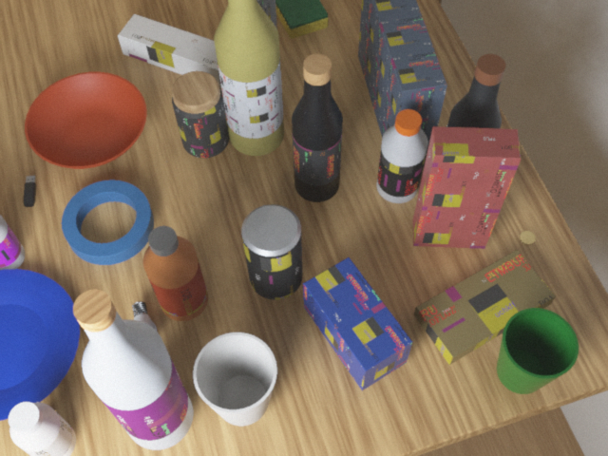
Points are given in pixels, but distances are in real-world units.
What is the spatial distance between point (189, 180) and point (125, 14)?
0.328m

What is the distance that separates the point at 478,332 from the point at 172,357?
357mm

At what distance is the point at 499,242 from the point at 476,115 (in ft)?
0.621

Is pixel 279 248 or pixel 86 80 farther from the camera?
pixel 86 80

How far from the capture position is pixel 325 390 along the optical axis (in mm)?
876

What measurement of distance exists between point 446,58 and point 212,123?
0.375m

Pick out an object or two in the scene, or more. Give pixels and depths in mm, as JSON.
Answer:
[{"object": "USB stick", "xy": [29, 191], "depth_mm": 1004}, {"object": "cup", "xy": [535, 350], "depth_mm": 882}]

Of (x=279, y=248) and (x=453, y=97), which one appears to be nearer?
(x=279, y=248)

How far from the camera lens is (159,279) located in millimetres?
829

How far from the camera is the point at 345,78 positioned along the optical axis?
1.107 meters

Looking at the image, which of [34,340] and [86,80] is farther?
[86,80]

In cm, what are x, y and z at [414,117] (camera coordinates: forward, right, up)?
(89.3, 12.9, 12.9)

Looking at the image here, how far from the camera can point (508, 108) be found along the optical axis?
148.2cm

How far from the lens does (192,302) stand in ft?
2.913

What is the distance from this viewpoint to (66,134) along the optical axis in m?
1.058

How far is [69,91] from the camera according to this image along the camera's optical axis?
107.3 centimetres

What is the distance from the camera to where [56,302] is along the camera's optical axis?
3.021 feet

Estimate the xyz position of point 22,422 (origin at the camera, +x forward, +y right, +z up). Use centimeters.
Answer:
(75.9, -27.9, -19.2)
